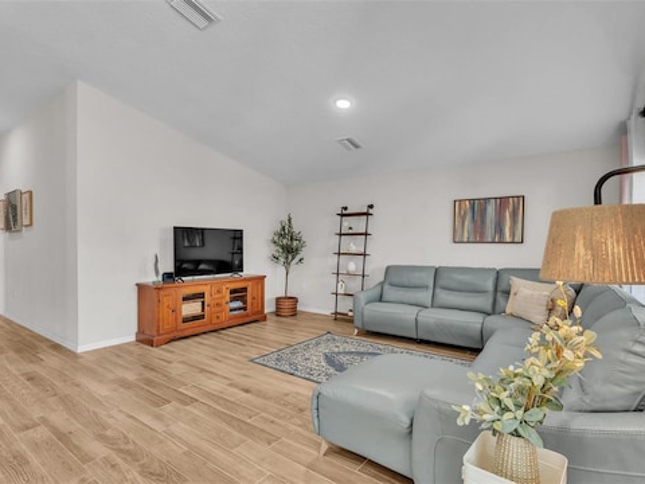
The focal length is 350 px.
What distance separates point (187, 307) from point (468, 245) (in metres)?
3.63

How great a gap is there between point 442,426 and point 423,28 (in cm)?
251

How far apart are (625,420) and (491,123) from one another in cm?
315

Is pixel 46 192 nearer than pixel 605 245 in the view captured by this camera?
No

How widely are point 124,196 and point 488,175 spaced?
14.5 feet

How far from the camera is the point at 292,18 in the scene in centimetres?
256

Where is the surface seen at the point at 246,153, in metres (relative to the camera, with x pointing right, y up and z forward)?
(-1.10, 1.26, 5.02)

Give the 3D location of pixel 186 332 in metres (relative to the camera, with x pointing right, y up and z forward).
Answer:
(-1.61, -1.07, 4.10)

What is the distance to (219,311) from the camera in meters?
4.54

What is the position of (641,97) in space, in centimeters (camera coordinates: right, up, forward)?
(251, 113, 281)

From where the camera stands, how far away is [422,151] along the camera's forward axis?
4.41m

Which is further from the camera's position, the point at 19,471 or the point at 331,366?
the point at 331,366

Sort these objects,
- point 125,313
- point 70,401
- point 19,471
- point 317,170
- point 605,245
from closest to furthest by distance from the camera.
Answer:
point 605,245 → point 19,471 → point 70,401 → point 125,313 → point 317,170

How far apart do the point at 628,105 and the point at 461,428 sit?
337 centimetres

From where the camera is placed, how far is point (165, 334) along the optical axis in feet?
12.8

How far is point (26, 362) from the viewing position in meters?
3.24

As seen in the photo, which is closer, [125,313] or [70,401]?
[70,401]

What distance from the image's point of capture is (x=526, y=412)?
3.30 ft

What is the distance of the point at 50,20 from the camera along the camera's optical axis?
109 inches

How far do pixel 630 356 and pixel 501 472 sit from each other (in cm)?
62

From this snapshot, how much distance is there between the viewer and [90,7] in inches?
103

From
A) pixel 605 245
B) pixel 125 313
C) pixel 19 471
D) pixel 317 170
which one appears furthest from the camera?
pixel 317 170

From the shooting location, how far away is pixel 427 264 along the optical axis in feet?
16.0
